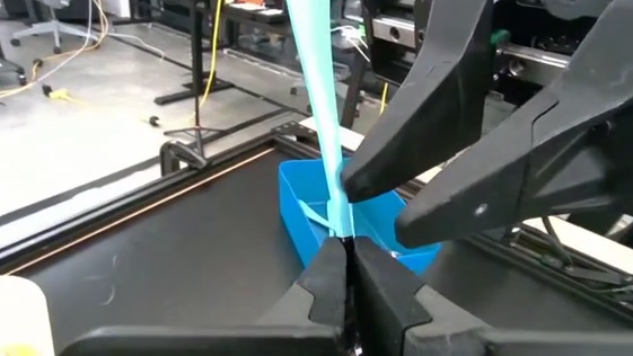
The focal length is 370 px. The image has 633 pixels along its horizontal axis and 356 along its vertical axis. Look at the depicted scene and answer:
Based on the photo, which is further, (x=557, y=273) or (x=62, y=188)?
(x=62, y=188)

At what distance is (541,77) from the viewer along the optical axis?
4.98 inches

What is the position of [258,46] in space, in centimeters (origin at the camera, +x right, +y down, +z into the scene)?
(-60.2, -136.4, 382.2)

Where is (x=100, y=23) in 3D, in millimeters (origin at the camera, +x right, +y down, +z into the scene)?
(-2447, -1758, 4120)

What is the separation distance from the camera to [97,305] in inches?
12.47

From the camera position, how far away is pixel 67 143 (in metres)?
2.118

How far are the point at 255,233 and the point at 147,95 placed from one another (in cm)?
285.0

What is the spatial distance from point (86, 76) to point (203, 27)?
106.7 centimetres

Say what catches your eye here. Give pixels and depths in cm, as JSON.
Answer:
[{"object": "utensil", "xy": [319, 73], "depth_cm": 10.0}]

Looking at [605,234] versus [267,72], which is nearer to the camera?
[605,234]

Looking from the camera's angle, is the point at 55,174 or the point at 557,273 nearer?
the point at 557,273

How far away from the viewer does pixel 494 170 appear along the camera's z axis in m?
0.088

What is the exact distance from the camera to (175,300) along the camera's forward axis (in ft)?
1.101

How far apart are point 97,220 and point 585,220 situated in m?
0.864

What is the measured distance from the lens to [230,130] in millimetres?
2482

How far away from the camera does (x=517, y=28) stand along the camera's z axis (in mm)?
127

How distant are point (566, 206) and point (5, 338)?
343 millimetres

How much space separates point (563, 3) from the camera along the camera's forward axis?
0.116 m
